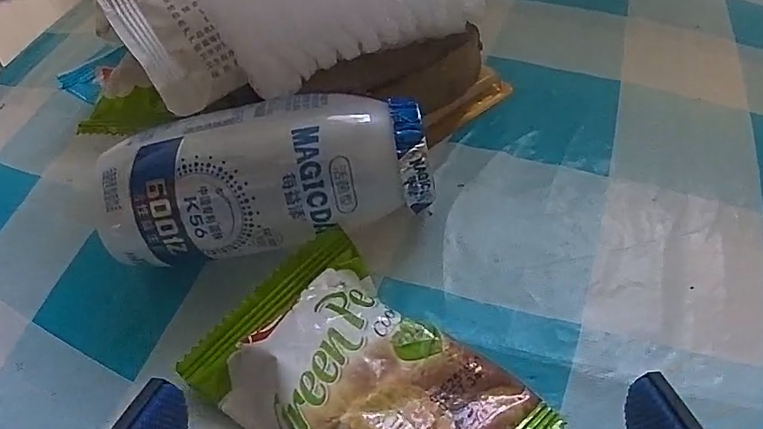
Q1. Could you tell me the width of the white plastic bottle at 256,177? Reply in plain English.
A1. 0.038 meters

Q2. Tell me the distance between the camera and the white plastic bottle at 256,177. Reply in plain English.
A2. I'd estimate 0.132 meters.

